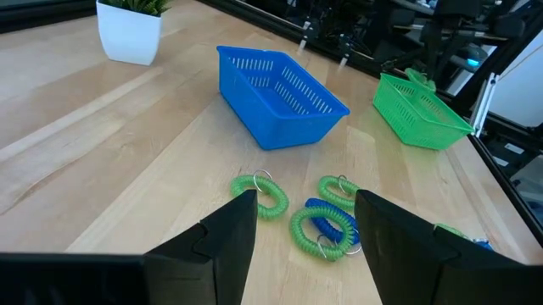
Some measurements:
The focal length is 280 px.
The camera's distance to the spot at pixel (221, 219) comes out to 8 cm.
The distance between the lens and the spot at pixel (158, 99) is 33 cm.
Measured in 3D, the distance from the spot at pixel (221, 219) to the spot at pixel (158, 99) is 30 cm.
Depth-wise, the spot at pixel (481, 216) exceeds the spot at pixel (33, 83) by 9 cm.
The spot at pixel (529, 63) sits 205 cm from the camera.
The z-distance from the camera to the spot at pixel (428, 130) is 44 cm.
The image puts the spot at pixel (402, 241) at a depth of 7 cm.
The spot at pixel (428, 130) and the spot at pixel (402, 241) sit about 43 cm from each other.
